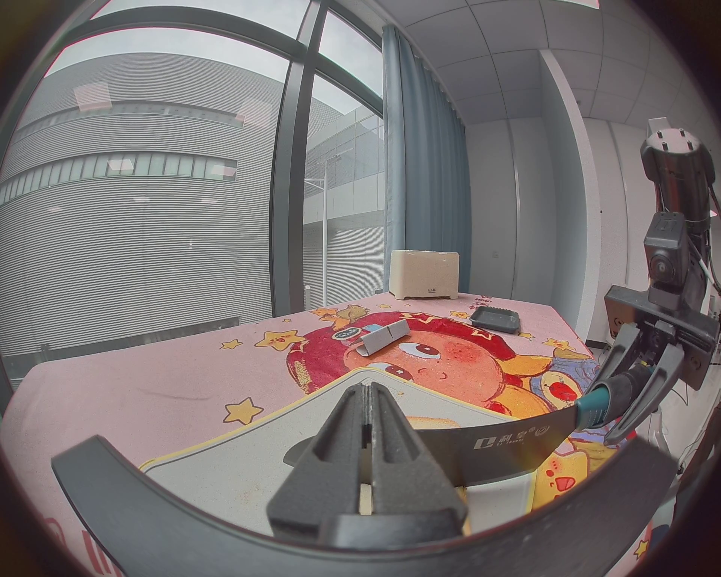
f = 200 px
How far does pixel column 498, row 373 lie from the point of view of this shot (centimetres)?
About 20.7 centimetres.

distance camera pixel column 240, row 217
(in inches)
About 26.7 inches.

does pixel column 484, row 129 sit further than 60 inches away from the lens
Yes.

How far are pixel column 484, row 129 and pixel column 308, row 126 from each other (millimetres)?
About 2886 millimetres.

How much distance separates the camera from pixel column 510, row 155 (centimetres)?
About 188.0 centimetres.

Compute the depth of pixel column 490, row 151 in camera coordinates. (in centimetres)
About 204.4 centimetres.

